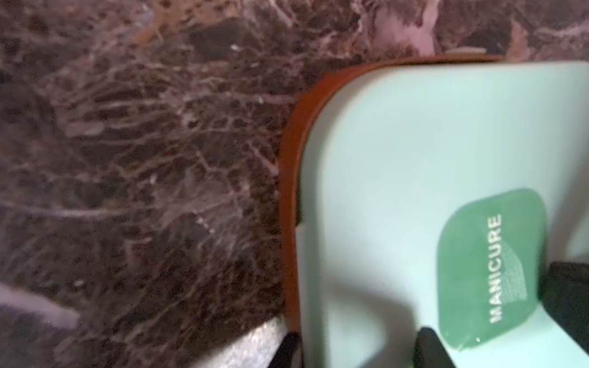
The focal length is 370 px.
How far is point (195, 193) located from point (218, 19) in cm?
4.1

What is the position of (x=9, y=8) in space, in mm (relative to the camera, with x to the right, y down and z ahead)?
(-57, -34, 83)

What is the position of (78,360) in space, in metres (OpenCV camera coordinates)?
(-0.049, 0.038, 0.104)

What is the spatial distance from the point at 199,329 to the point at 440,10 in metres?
0.111

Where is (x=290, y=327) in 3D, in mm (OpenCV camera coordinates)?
(0, 37, 111)

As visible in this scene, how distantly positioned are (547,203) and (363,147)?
6.1 centimetres

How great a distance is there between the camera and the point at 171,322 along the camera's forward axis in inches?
4.23

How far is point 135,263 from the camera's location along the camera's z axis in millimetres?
102

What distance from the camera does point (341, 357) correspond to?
3.39 inches

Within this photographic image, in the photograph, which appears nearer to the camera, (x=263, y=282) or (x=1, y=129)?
(x=1, y=129)

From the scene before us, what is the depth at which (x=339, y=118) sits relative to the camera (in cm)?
7.5

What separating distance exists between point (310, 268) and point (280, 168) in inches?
1.10

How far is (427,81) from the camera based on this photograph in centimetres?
7.8

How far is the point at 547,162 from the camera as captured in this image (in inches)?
3.67

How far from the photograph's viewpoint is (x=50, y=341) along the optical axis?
0.101 metres

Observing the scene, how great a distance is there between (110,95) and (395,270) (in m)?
0.075

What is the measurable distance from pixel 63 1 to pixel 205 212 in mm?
53

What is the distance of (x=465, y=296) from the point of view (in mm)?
93

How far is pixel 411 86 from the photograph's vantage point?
77 mm
